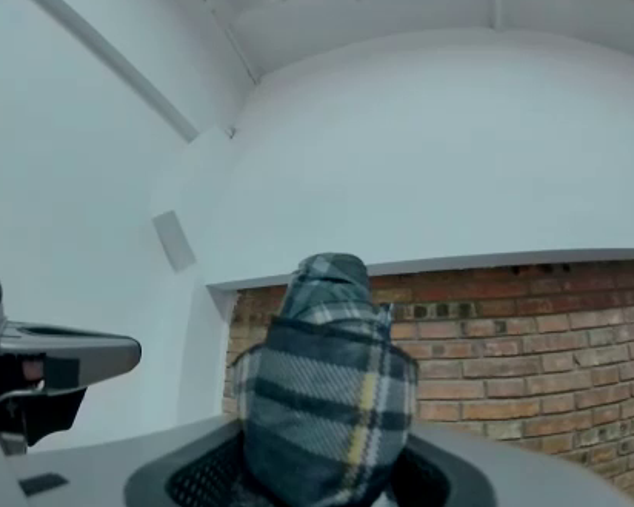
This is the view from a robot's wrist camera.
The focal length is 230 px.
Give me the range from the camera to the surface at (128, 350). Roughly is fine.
13 centimeters.
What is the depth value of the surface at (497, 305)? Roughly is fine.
59 centimeters.
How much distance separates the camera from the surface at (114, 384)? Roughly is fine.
53 centimeters.
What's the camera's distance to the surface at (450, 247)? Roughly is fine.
58 centimeters.
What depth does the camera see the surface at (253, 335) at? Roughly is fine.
84 centimeters.
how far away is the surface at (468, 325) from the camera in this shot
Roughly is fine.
60 centimeters.
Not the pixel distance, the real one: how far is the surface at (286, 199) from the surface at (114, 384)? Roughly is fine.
89 centimeters.
